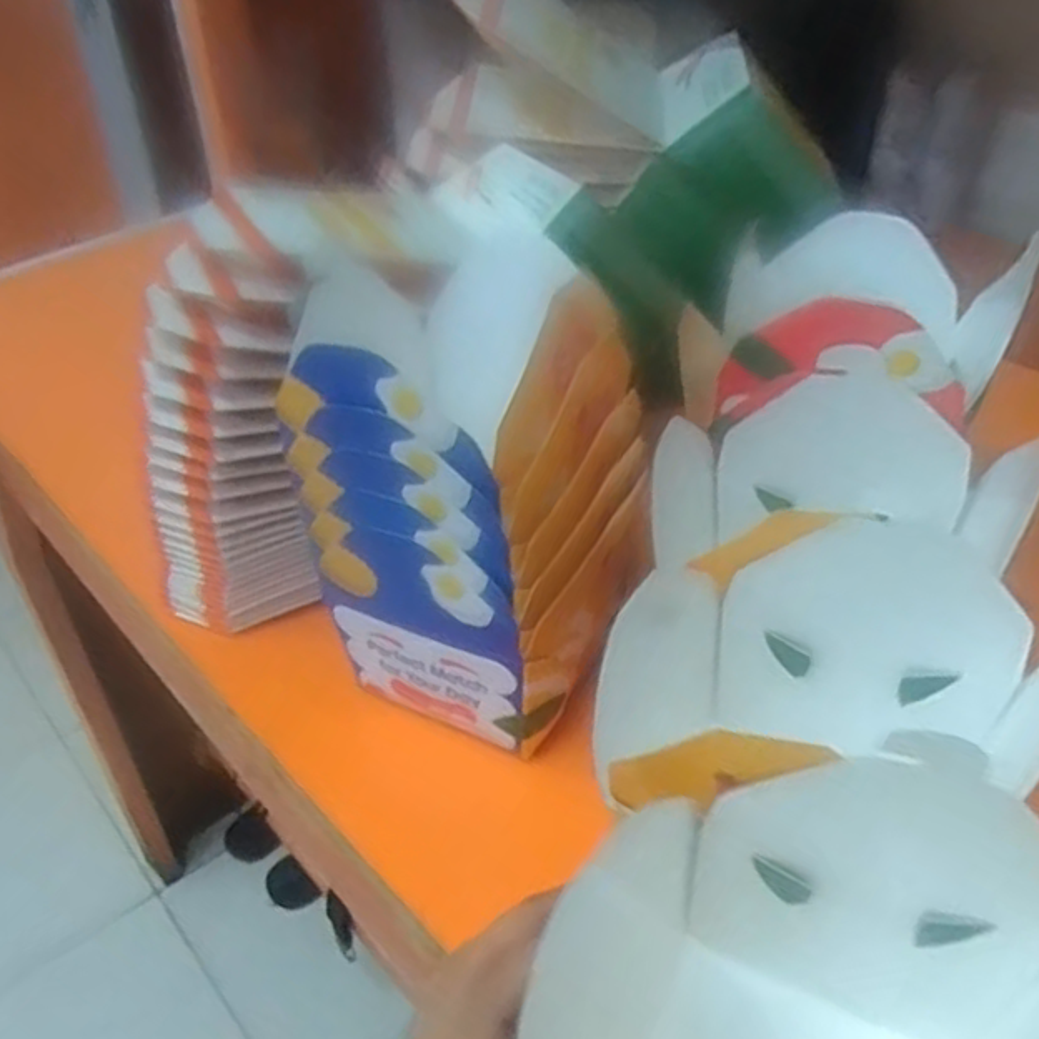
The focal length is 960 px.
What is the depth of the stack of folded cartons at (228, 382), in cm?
45.8
